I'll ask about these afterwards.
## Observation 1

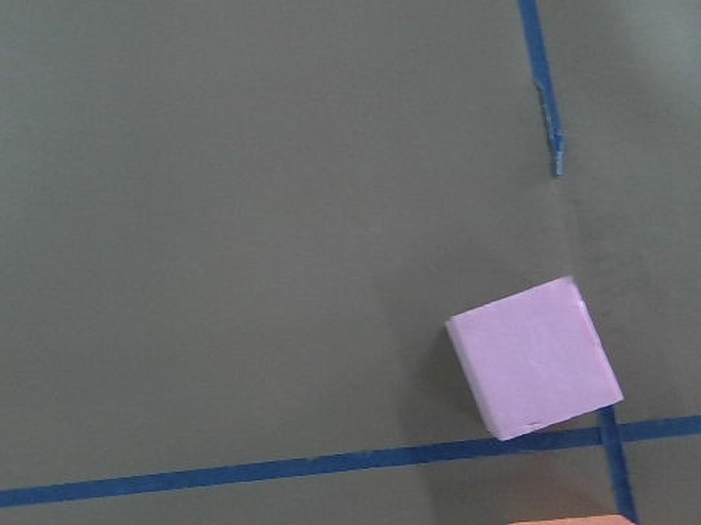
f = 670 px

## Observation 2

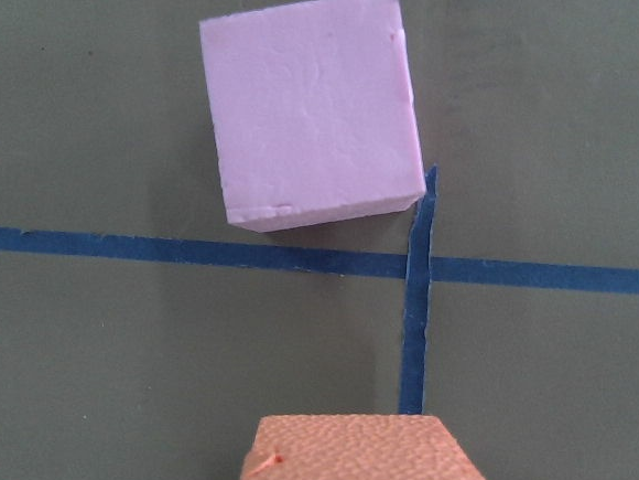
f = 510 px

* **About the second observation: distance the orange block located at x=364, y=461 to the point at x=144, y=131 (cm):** 16
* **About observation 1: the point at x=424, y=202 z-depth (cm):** 40
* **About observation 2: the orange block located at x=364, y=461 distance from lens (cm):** 12
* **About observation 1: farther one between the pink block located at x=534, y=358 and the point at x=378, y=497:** point at x=378, y=497
